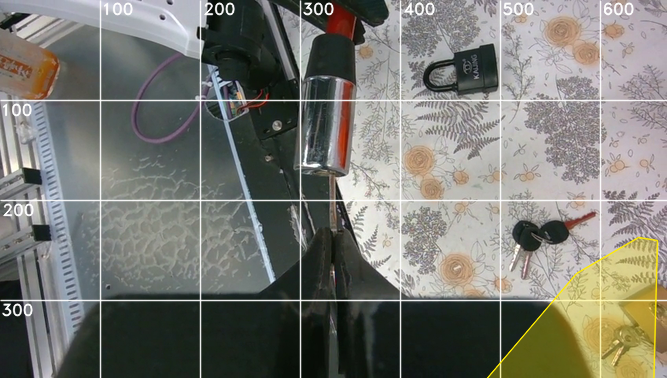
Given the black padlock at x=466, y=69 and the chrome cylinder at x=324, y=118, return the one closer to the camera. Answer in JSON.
{"estimate": "chrome cylinder"}
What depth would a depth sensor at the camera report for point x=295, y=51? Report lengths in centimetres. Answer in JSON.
{"estimate_cm": 51.1}
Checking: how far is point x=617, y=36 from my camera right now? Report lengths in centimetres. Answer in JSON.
{"estimate_cm": 40.6}
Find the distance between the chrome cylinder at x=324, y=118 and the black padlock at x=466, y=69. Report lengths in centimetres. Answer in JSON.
{"estimate_cm": 34.7}
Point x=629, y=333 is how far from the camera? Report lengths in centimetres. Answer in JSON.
{"estimate_cm": 36.9}
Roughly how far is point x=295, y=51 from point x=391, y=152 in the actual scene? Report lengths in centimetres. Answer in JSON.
{"estimate_cm": 21.4}
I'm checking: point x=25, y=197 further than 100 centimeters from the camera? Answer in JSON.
{"estimate": false}
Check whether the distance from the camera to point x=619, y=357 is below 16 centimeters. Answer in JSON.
{"estimate": false}
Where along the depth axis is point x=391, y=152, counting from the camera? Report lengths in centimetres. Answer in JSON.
{"estimate_cm": 45.9}
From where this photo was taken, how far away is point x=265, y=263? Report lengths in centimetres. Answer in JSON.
{"estimate_cm": 48.3}
